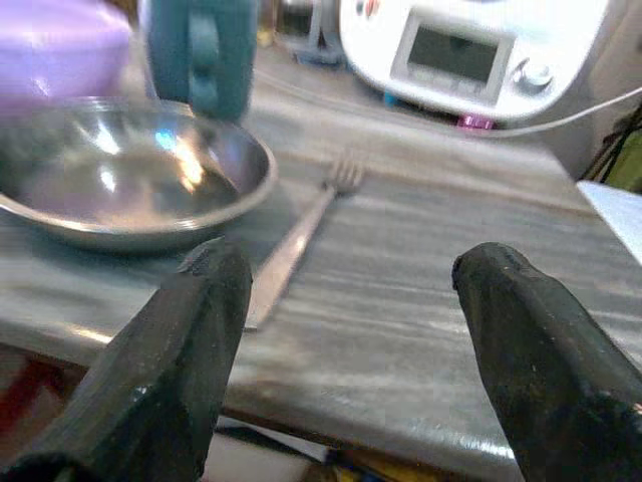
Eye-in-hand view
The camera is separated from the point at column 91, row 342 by 0.154 meters.
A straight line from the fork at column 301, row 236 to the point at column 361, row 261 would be 0.035 meters long.
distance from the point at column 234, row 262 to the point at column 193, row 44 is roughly 0.212 meters
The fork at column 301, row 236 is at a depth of 0.218 meters.
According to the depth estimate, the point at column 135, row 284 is 0.178 meters from the camera.
